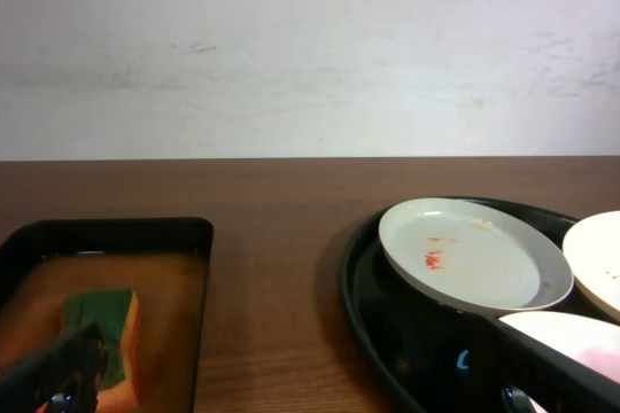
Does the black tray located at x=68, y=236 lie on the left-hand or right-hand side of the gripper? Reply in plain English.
For the black tray located at x=68, y=236, it's left.
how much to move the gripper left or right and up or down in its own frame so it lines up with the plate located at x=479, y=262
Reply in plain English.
The sideways and vertical offset from the gripper's axis to the plate located at x=479, y=262 is 20.0 centimetres right and 15.3 centimetres down.
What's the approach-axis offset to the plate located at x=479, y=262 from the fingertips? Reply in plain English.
Around 25.7 centimetres to go.
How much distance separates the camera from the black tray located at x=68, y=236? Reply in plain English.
It's about 36.7 centimetres away.
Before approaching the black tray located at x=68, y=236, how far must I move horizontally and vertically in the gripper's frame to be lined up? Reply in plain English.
Move the gripper 22.0 centimetres left and 11.6 centimetres down.
